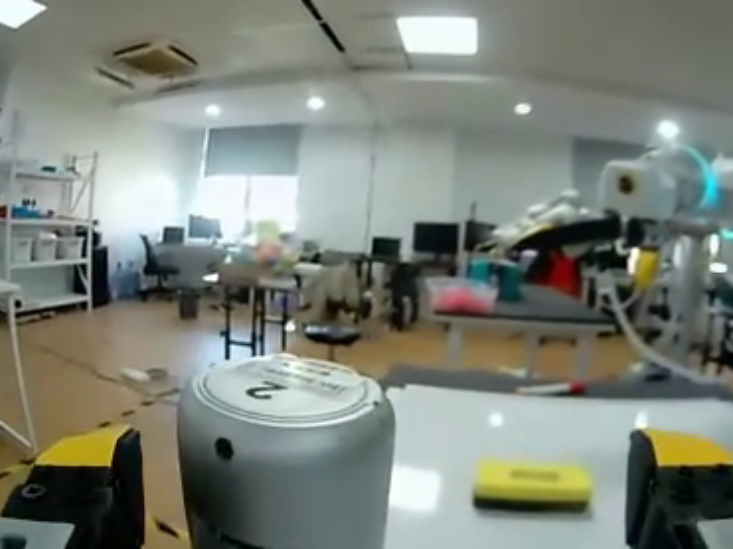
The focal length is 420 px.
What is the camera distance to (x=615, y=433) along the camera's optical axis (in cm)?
44.8

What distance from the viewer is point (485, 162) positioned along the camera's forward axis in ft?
15.923

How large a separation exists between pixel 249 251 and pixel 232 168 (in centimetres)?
366.0

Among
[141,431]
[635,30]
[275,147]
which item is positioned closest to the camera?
[141,431]

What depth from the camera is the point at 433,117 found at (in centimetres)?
477.9

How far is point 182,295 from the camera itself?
4363 millimetres

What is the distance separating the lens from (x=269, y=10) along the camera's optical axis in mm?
2605

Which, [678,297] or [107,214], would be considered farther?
[107,214]

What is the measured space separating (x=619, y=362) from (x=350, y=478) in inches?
147.63

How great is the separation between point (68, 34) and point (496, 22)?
11.804ft

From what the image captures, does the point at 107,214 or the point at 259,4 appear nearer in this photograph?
the point at 259,4

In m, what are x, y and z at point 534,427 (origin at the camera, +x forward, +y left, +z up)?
(0.484, -0.213, -0.200)

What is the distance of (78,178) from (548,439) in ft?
16.357

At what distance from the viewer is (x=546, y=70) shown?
10.618 ft

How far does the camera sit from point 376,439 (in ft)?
0.271

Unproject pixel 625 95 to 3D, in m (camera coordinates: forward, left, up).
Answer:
(3.242, -2.509, 1.732)

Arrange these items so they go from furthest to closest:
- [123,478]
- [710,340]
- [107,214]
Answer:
[107,214]
[710,340]
[123,478]

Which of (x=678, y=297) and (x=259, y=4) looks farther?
(x=259, y=4)

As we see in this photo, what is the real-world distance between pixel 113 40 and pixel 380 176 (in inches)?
136.11

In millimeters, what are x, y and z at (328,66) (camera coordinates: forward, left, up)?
(3730, 390, 2032)

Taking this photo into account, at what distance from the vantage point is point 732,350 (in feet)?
6.172

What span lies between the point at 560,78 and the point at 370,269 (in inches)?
119.66

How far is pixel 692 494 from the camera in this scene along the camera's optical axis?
0.175 ft
